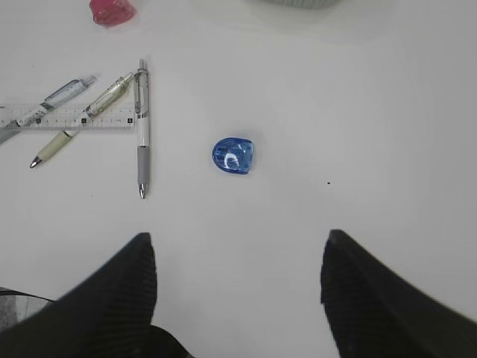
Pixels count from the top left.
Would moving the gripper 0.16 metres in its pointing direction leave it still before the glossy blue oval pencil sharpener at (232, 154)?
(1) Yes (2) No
(1)
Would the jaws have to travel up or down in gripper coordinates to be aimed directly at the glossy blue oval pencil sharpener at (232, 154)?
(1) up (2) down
(2)
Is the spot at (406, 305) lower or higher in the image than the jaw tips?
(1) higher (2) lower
(2)
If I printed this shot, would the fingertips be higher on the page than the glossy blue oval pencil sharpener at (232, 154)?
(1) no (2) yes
(1)
